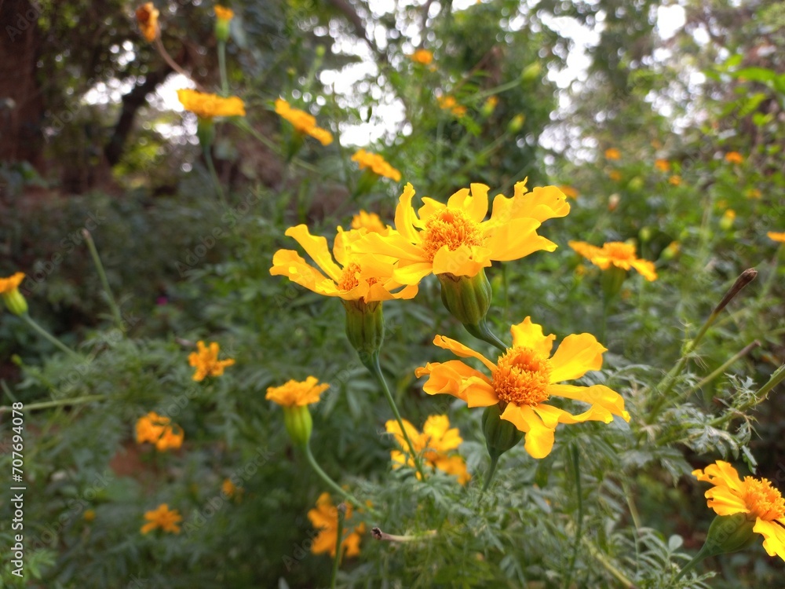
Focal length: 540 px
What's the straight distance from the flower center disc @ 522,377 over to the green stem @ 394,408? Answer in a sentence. The distance separating the flower center disc @ 522,377 and the green stem @ 394,408 is roughly 0.031 meters.
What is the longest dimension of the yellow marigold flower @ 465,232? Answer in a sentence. The physical length of the yellow marigold flower @ 465,232 comes to roughly 0.048 meters.
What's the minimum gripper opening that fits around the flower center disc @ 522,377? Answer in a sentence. The real-world width of the flower center disc @ 522,377 is close to 0.013 meters.
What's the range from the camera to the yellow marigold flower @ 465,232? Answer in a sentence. The camera is separated from the yellow marigold flower @ 465,232 by 0.125 meters.
